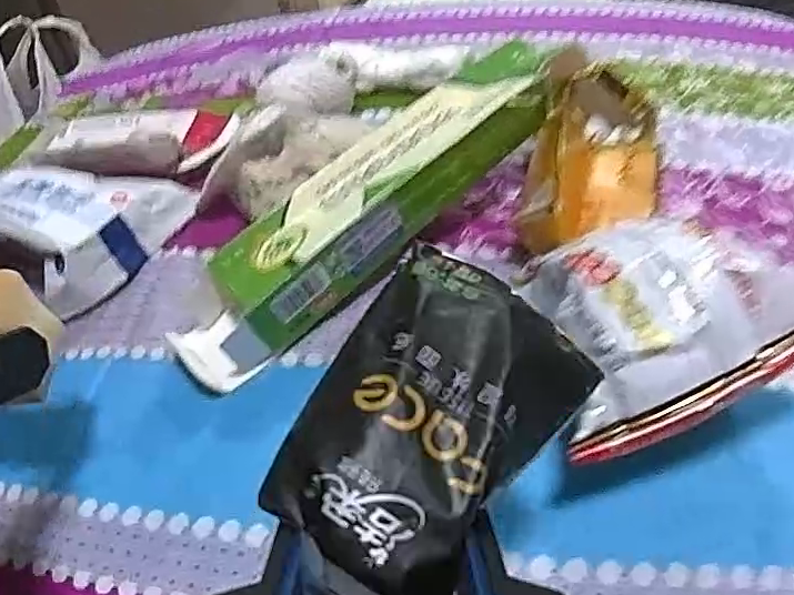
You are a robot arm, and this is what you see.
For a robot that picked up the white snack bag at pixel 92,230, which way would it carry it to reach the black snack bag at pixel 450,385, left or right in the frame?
right

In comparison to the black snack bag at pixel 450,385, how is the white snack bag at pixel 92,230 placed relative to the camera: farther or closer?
farther

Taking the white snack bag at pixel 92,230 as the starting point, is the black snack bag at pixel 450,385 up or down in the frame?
down

